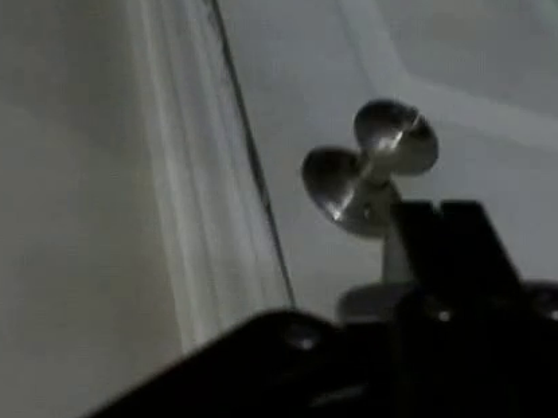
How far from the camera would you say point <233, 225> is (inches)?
about 19.7 in
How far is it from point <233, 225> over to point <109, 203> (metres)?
about 0.065 m
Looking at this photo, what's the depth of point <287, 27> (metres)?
about 0.639 m
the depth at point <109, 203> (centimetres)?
about 47.1 cm
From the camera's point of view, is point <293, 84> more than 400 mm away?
yep
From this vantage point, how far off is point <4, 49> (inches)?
about 20.1 in
